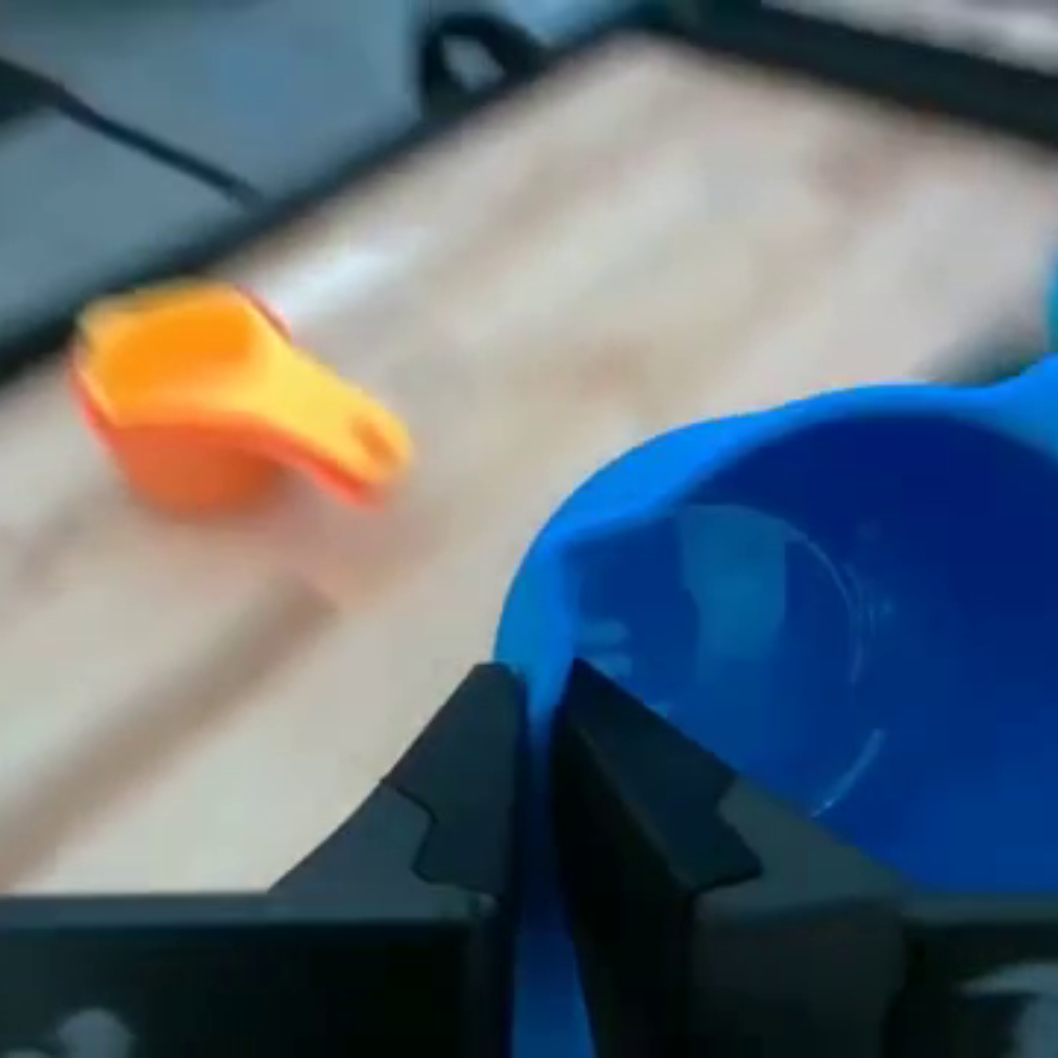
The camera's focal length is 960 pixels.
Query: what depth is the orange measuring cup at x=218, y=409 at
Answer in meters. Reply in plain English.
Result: The distance between the lens and the orange measuring cup at x=218, y=409 is 0.344 meters.
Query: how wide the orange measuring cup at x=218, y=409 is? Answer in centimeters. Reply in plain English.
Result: The breadth of the orange measuring cup at x=218, y=409 is about 10.2 centimeters.
